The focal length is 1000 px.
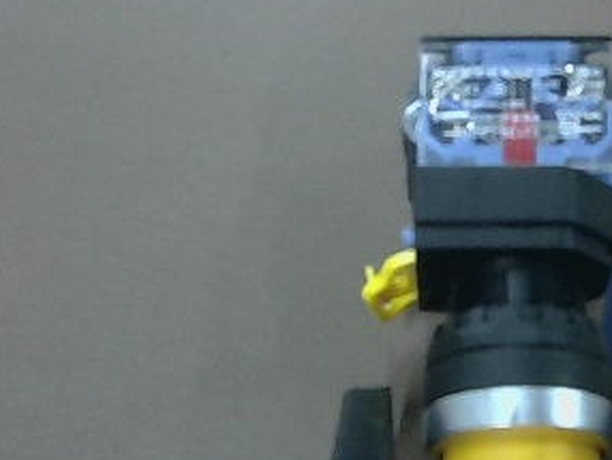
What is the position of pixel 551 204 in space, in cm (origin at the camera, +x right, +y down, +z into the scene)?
(3.7, -0.4, 14.7)

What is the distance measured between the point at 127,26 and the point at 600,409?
0.121m

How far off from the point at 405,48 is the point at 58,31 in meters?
0.069

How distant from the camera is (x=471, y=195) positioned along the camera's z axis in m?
0.149

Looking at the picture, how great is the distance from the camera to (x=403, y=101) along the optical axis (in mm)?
191

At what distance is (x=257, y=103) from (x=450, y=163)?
5.4 centimetres

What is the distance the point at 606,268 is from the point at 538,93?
0.030 meters

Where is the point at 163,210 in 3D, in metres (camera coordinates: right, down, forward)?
(-0.026, -0.004, 0.189)

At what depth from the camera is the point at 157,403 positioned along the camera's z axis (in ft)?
0.581

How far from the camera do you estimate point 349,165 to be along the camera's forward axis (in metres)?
0.188

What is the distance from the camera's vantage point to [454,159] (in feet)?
0.502

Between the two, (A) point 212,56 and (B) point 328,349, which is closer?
(B) point 328,349

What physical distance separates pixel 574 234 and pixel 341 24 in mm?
74

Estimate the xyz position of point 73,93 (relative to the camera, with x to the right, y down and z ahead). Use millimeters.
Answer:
(-44, -26, 200)

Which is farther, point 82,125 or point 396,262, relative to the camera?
point 82,125

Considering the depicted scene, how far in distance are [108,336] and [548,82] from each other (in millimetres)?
88

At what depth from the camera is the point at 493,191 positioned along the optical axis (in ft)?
0.489

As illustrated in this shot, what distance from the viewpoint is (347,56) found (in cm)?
19.6

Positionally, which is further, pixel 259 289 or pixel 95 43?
pixel 95 43

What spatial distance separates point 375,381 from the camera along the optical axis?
0.173 m

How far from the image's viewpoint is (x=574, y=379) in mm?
136

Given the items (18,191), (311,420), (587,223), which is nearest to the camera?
(587,223)

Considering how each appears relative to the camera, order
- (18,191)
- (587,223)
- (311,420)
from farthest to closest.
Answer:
1. (18,191)
2. (311,420)
3. (587,223)
